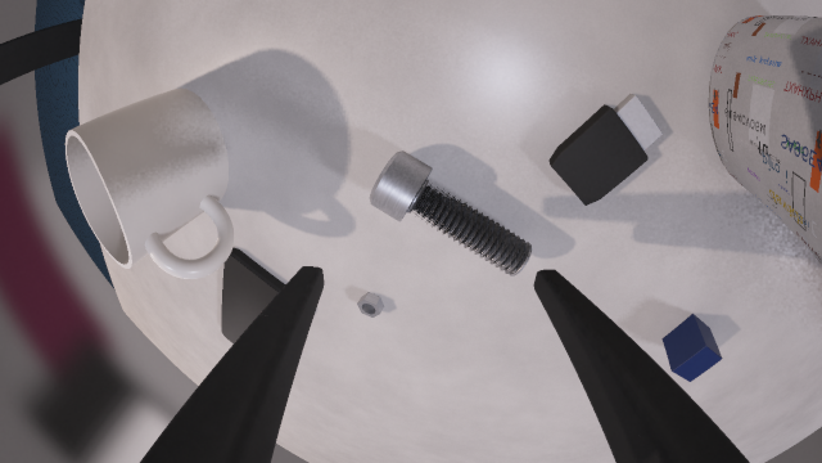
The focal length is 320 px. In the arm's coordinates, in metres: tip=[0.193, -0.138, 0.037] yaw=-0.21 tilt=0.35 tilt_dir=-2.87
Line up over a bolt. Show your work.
Bolt: pixel (450, 214)
Where the gripper would land: (451, 228)
Error right in the image ≈ -0.001 m
Error up in the image ≈ 0.005 m
Image right, in the arm's axes = (cos(yaw), sin(yaw)) = (cos(-0.21), sin(-0.21)) = (0.978, -0.208)
Image up, in the arm's axes = (-sin(yaw), cos(yaw)) = (0.208, 0.978)
Move = error right × image right + error up × image up = -0.001 × (0.978, -0.208) + 0.005 × (0.208, 0.978) = (0.000, 0.005) m
New position = tip + move = (0.193, -0.138) + (0.000, 0.005) = (0.193, -0.133) m
Distance to move = √(0.000² + 0.005²) = 0.005 m
Already lined up (within 0.02 m)? 0.005 < 0.02, so yes
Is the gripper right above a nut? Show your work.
Nut: pixel (371, 300)
Where the gripper would land: (451, 228)
Error right in the image ≈ -0.041 m
Error up in the image ≈ -0.065 m
Image right, in the arm's axes = (cos(yaw), sin(yaw)) = (cos(-0.21), sin(-0.21)) = (0.978, -0.208)
Image up, in the arm's axes = (-sin(yaw), cos(yaw)) = (0.208, 0.978)
Move = error right × image right + error up × image up = -0.041 × (0.978, -0.208) + (-0.065) × (0.208, 0.978) = (-0.054, -0.055) m
New position = tip + move = (0.193, -0.138) + (-0.054, -0.055) = (0.139, -0.193) m
Distance to move = √((-0.054)² + (-0.055)²) = 0.077 m
Lined up (within 0.02 m)? 0.077 ≥ 0.02, so no
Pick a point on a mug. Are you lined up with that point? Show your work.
Mug: pixel (153, 179)
Where the gripper would land: (451, 228)
Error right in the image ≈ -0.134 m
Error up in the image ≈ 0.019 m
Image right, in the arm's axes = (cos(yaw), sin(yaw)) = (cos(-0.21), sin(-0.21)) = (0.978, -0.208)
Image up, in the arm's axes = (-sin(yaw), cos(yaw)) = (0.208, 0.978)
Move = error right × image right + error up × image up = -0.134 × (0.978, -0.208) + 0.019 × (0.208, 0.978) = (-0.127, 0.046) m
New position = tip + move = (0.193, -0.138) + (-0.127, 0.046) = (0.066, -0.092) m
Distance to move = √((-0.127)² + 0.046²) = 0.135 m
Lined up (within 0.02 m)? 0.135 ≥ 0.02, so no
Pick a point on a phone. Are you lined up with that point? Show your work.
Phone: pixel (244, 293)
Where the gripper would land: (451, 228)
Error right in the image ≈ -0.148 m
Error up in the image ≈ -0.097 m
Image right, in the arm's axes = (cos(yaw), sin(yaw)) = (cos(-0.21), sin(-0.21)) = (0.978, -0.208)
Image up, in the arm's axes = (-sin(yaw), cos(yaw)) = (0.208, 0.978)
Move = error right × image right + error up × image up = -0.148 × (0.978, -0.208) + (-0.097) × (0.208, 0.978) = (-0.165, -0.064) m
New position = tip + move = (0.193, -0.138) + (-0.165, -0.064) = (0.028, -0.202) m
Distance to move = √((-0.165)² + (-0.064)²) = 0.177 m
Lined up (within 0.02 m)? 0.177 ≥ 0.02, so no
